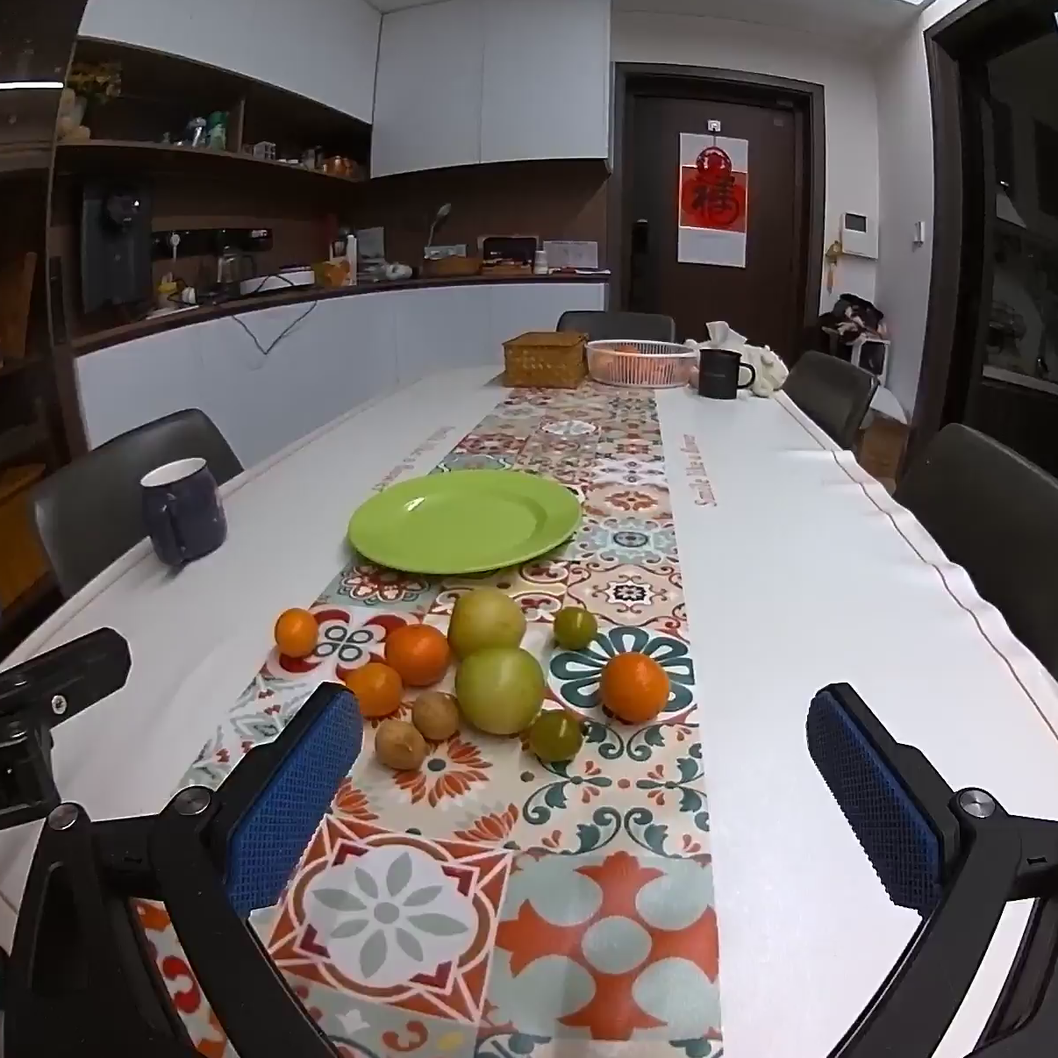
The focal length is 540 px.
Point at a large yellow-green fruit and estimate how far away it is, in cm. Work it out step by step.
Location: (487, 619)
Endpoints: (448, 629), (522, 611)
Apparent span = √((522 - 448)² + (629 - 611)²) = 76 px
True span ≈ 4.7 cm
Depth = focal length × true span / apparent span = 540 × 4.7 / 76 = 33.4 cm
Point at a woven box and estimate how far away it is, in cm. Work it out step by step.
Location: (535, 358)
Endpoints: (504, 360), (585, 360)
Apparent span = 585 - 504 = 81 px
True span ≈ 17.2 cm
Depth = focal length × true span / apparent span = 540 × 17.2 / 81 = 114.7 cm
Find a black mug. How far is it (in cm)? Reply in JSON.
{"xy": [184, 517], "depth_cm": 41.9}
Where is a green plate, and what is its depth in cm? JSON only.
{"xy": [447, 520], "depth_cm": 52.1}
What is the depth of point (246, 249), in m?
1.532
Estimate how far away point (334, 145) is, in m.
1.836
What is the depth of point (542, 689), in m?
0.282
